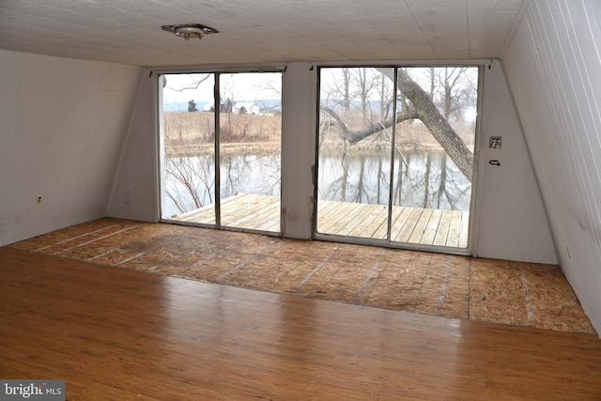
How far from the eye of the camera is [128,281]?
196 inches

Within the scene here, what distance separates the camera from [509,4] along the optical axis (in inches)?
115

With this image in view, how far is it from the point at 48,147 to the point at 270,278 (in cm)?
329

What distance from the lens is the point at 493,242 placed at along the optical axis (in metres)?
5.96

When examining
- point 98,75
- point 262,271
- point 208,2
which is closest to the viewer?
point 208,2

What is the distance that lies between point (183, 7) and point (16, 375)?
8.23 ft

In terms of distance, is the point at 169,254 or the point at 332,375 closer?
the point at 332,375

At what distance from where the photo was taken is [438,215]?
6.18 m

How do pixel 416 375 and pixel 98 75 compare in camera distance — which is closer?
pixel 416 375

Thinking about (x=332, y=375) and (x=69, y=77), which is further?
(x=69, y=77)

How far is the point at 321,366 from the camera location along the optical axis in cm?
340

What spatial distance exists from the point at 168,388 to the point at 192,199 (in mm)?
4536

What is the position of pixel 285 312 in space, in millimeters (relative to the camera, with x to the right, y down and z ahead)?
(-122, 940, 4293)

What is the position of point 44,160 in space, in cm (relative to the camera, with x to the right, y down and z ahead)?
(-312, -49, 623)

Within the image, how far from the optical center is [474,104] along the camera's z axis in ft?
19.2

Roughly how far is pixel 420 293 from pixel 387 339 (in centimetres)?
108

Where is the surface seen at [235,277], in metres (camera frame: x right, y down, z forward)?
(-0.66, 0.78, 5.14)

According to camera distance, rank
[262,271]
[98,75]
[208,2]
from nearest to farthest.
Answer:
1. [208,2]
2. [262,271]
3. [98,75]

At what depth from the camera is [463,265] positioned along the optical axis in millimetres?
5707

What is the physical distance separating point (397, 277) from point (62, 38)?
385 cm

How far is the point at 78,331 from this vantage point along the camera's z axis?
12.6 ft

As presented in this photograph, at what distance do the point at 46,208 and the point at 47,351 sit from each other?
362 centimetres

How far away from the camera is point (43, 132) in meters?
6.03
